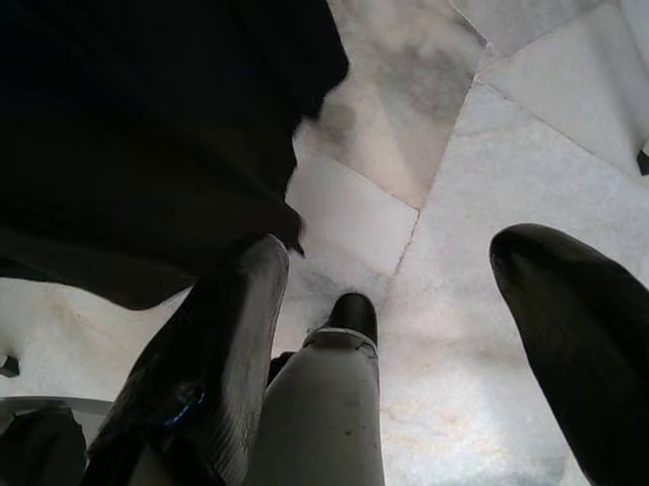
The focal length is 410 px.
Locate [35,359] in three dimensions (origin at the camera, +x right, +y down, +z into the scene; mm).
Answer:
(-469, 199, 657)

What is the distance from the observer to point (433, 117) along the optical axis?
1.992 ft

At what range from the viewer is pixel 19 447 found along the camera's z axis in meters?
0.33

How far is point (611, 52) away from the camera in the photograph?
1.935ft

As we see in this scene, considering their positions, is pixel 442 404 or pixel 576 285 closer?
pixel 576 285

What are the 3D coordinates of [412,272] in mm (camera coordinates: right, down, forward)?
(126, 52, 600)

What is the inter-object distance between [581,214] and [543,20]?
290 mm

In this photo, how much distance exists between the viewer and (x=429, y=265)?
0.60 m

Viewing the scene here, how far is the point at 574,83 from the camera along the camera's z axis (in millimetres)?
592

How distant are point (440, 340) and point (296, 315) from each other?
21.4 cm

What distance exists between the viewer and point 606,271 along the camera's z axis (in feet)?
0.23

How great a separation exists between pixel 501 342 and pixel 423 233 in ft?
0.64

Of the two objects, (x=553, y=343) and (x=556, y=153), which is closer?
(x=553, y=343)

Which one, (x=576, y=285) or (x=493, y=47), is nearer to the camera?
(x=576, y=285)

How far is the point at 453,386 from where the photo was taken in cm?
59.6

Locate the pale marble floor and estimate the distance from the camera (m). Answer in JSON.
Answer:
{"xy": [456, 182], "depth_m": 0.599}

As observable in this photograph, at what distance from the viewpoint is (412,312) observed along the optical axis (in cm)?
59.8

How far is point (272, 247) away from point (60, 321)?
708 mm
